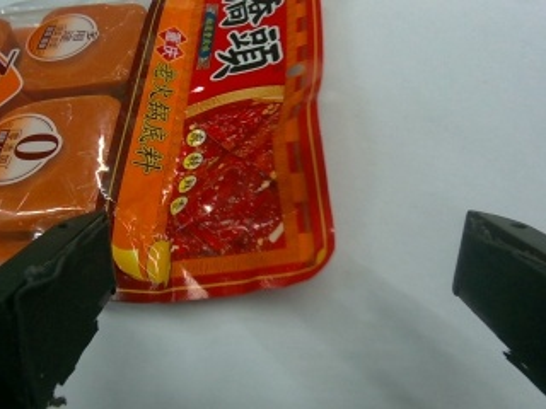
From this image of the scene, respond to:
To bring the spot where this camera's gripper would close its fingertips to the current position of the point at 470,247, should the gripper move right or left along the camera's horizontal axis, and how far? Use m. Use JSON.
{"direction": "right", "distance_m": 0.043}

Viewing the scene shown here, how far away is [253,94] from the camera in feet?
0.511

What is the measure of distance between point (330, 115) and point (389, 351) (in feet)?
0.345

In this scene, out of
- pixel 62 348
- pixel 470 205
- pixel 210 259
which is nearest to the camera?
pixel 62 348

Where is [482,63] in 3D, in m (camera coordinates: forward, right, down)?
(0.186, 0.102, -0.069)

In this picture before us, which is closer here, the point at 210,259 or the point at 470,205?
the point at 210,259

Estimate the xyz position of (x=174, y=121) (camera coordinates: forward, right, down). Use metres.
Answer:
(0.157, -0.042, -0.036)

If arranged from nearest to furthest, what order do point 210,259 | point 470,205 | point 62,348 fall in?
point 62,348
point 210,259
point 470,205

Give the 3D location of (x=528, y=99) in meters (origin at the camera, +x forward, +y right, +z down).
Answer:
(0.175, 0.116, -0.048)

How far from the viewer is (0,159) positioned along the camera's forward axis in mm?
148

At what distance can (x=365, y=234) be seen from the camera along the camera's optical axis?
0.150 meters

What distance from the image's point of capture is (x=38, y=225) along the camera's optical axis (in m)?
0.140

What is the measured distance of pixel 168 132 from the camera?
15.4 cm

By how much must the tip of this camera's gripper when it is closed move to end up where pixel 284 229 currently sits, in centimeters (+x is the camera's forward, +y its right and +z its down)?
(1.3, 0.1, 0.2)

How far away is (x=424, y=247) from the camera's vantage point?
0.482ft

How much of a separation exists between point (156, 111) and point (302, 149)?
0.070m

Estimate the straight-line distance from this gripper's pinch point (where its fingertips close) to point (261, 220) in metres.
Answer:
0.016

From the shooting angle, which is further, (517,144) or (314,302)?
(517,144)

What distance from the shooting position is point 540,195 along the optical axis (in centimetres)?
15.4

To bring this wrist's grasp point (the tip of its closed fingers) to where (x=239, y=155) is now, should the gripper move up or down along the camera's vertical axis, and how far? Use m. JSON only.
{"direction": "up", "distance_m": 0.025}

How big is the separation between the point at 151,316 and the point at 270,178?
7.0 centimetres

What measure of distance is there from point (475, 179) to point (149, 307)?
14.2 cm

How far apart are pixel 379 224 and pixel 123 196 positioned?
101 mm

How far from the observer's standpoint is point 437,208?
154 mm

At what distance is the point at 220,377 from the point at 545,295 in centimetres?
10.0

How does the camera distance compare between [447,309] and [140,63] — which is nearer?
[447,309]

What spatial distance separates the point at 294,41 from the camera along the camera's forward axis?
0.541ft
